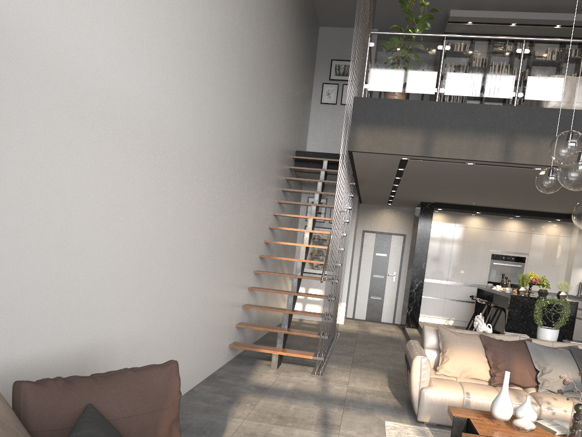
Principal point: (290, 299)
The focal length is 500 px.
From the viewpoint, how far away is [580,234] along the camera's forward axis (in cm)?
945

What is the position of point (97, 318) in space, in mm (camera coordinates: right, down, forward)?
(-1178, 114, 3029)

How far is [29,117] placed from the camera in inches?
88.5

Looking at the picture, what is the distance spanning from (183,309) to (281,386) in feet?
4.98

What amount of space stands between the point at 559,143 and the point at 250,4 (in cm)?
368

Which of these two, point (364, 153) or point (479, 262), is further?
point (479, 262)

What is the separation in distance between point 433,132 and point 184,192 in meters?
2.99

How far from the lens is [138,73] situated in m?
3.17

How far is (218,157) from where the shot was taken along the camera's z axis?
16.0 ft

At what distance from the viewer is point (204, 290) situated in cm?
494

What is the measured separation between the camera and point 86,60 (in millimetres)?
2611

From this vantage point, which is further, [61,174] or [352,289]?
[352,289]

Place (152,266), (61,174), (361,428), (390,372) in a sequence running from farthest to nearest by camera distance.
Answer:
(390,372) → (361,428) → (152,266) → (61,174)

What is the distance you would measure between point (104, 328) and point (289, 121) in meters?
6.05

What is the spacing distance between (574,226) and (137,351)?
9.16m

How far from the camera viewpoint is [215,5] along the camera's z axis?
170 inches

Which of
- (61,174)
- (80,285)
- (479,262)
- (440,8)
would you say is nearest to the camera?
(61,174)

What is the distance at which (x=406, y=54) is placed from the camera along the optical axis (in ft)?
18.3

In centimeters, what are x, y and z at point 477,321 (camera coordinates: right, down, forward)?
(207, 25, 554)

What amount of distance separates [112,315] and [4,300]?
3.23 feet

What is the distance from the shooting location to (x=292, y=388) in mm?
5291

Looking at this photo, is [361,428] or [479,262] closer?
[361,428]

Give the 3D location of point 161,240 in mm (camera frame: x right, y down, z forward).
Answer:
(-991, -448, 3811)
